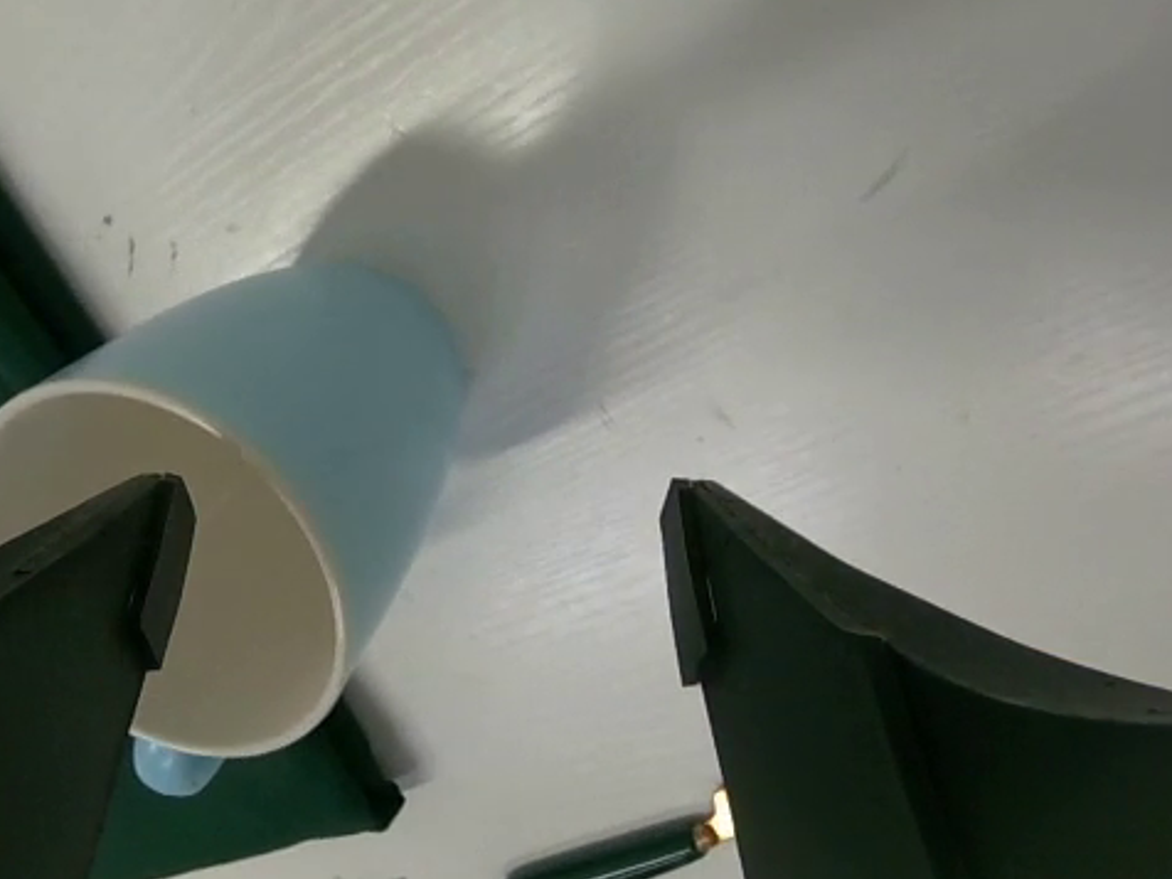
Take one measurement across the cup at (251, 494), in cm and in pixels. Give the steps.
Physical span ≈ 7.4 cm
Edges: (128, 331), (366, 645)
Apparent span = sqrt((366 - 128)^2 + (645 - 331)^2) = 394 px
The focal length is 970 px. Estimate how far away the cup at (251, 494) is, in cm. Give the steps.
Distance = focal length * physical span / apparent span = 970 * 7.4 / 394 = 18.2 cm
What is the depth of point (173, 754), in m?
0.215
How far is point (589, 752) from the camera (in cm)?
29.6
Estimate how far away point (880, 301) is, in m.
0.216
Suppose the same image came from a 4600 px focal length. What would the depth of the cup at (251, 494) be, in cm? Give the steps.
Distance = focal length * physical span / apparent span = 4600 * 7.4 / 394 = 86.4 cm
